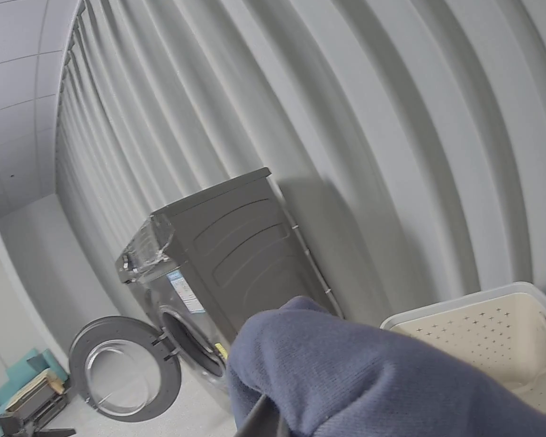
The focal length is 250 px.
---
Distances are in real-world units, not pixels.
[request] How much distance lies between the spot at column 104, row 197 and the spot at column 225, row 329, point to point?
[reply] approx. 2.123 m
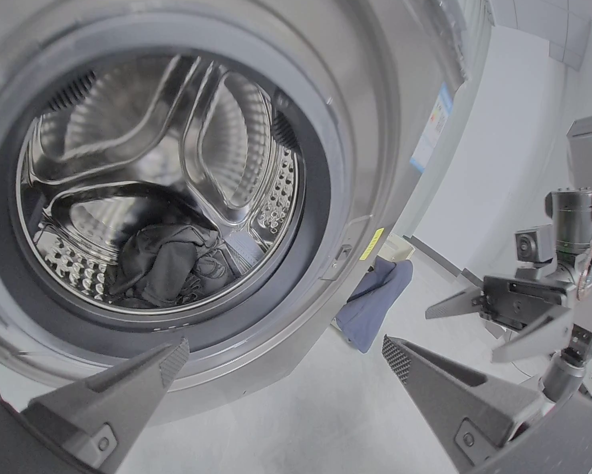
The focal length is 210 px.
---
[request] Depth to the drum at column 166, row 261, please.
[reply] approx. 0.295 m
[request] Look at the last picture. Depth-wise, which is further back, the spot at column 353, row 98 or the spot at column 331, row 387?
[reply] the spot at column 331, row 387
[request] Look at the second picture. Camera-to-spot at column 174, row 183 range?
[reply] approx. 0.353 m
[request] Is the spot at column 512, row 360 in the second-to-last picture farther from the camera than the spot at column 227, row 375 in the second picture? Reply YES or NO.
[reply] YES
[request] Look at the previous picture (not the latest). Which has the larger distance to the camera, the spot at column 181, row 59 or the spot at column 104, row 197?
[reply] the spot at column 104, row 197
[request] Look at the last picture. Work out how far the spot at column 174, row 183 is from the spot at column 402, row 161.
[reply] approx. 0.381 m
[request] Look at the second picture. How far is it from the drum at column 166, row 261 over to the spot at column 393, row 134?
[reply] approx. 0.353 m
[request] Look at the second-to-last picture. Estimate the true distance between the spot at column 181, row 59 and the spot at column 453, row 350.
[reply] approx. 1.423 m
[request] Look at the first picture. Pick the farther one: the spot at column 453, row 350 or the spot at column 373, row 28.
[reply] the spot at column 373, row 28
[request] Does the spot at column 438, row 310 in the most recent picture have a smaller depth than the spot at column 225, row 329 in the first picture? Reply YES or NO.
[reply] YES
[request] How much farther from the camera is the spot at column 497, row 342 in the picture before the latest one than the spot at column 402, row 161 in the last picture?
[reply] 0.194 m
